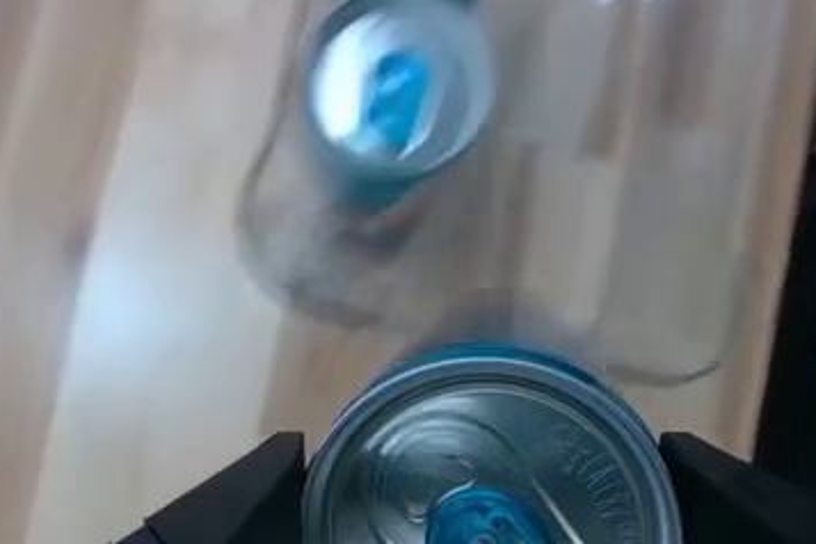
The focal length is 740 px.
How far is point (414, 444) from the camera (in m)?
0.10
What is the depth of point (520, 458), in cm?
9.6
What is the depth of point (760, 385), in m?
0.36
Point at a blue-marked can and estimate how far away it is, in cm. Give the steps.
Location: (401, 72)
Opposite edges: (307, 112), (490, 112)
Size in pixels = 490 − 307 = 183 px
Physical size ≈ 4.9 cm
Distance from the camera = focal length × physical size / size in pixels = 740 × 4.9 / 183 = 19.8 cm
